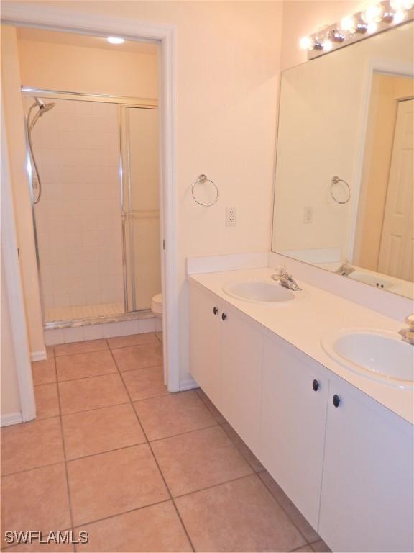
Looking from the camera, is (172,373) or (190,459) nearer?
(190,459)

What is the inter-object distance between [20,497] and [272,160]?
2293mm

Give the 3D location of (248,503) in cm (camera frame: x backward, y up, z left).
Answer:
(-174, -101, -18)

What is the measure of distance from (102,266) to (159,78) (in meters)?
2.19

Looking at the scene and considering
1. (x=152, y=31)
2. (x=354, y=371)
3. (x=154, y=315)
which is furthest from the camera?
(x=154, y=315)

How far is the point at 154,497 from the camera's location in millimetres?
1770

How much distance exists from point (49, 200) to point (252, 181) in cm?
212

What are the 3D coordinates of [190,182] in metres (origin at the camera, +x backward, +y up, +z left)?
(-2.34, 0.56, 0.10)

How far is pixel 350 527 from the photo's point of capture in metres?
1.26

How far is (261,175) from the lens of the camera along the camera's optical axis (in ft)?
8.32

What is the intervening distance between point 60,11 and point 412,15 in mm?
1595

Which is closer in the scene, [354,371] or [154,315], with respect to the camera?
[354,371]

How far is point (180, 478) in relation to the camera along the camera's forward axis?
1.89 m

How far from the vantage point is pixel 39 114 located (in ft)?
10.3

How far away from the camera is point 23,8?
6.08 ft

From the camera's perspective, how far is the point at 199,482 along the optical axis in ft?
6.13

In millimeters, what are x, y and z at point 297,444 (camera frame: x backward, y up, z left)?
(-1513, -647, -348)

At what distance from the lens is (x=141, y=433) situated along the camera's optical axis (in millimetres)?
2215

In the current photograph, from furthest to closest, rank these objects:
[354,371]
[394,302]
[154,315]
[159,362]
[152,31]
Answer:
[154,315]
[159,362]
[152,31]
[394,302]
[354,371]

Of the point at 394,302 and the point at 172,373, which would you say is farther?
the point at 172,373

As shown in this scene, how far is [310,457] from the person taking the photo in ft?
4.70

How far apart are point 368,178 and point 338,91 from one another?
1.74 feet

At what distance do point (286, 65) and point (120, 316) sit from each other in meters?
2.42
